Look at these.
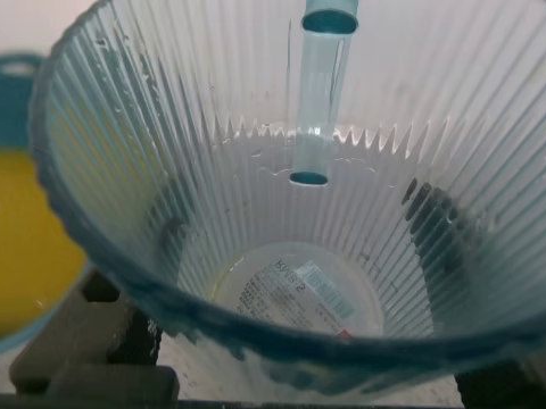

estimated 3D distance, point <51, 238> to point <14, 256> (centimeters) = 2.8
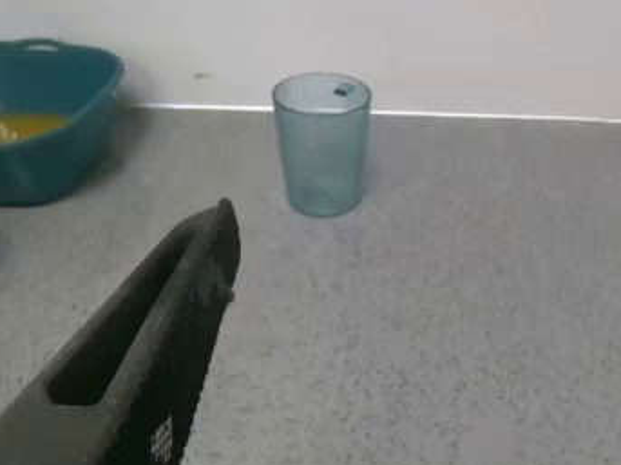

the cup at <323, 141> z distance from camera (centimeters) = 49.7
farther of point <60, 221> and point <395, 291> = point <60, 221>
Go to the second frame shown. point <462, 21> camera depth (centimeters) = 64.2
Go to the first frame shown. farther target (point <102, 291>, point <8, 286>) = point <8, 286>
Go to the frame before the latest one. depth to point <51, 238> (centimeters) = 28.4
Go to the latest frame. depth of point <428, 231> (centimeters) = 52.9
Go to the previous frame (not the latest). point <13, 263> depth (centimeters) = 27.0
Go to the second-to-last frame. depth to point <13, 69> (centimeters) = 27.0
